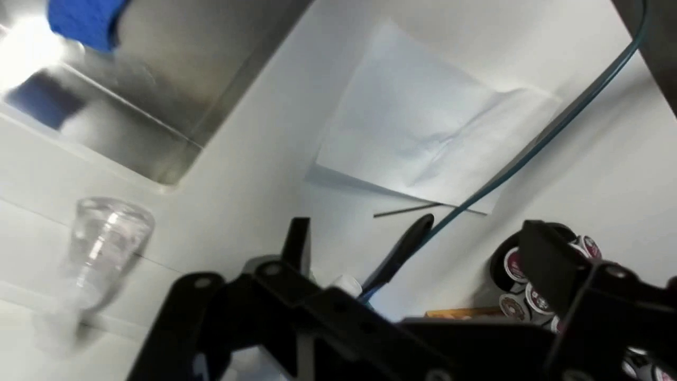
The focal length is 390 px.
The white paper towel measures 16.5 centimetres across.
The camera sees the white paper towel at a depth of 47.3 centimetres.
